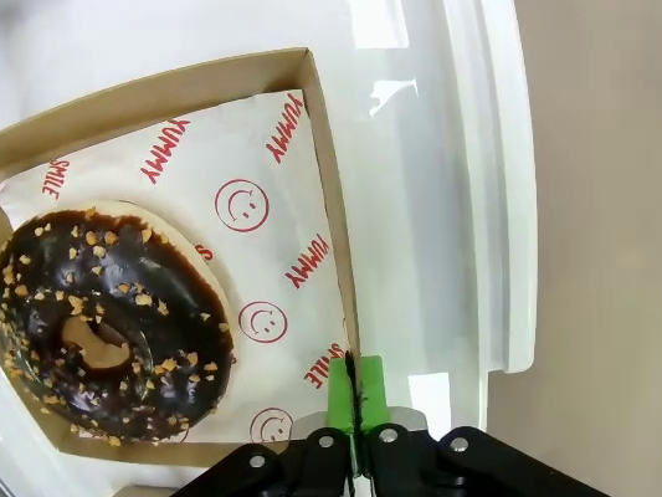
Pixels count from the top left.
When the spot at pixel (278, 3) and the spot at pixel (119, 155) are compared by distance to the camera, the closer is the spot at pixel (278, 3).
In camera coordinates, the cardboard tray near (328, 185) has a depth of 5 in.
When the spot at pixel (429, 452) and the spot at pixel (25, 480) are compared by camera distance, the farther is the spot at pixel (25, 480).
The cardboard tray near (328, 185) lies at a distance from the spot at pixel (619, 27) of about 5 in.
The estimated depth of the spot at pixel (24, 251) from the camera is 5 in.
